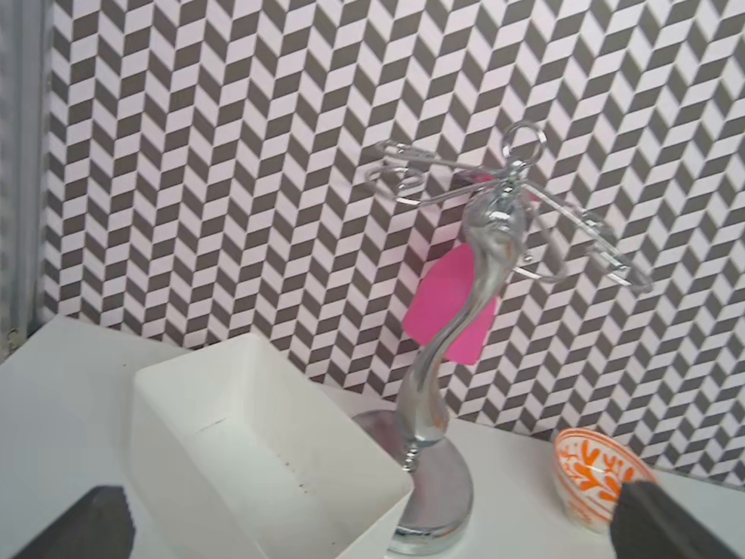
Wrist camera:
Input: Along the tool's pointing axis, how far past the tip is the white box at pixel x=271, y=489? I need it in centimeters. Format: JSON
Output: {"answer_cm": 24.6}
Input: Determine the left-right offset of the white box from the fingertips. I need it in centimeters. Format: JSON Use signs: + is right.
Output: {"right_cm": -7.2}
